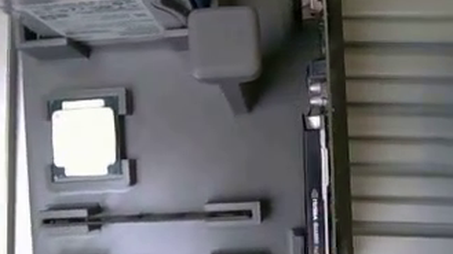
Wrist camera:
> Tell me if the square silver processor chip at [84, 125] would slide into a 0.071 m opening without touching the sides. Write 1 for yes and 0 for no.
1
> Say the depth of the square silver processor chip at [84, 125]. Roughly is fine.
About 0.35 m
